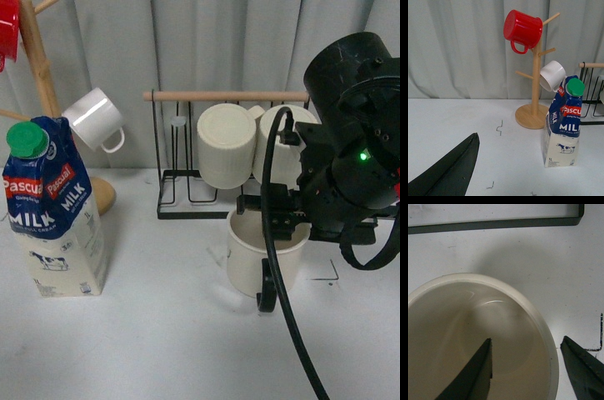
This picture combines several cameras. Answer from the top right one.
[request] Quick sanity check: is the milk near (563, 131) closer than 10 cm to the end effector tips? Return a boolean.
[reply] False
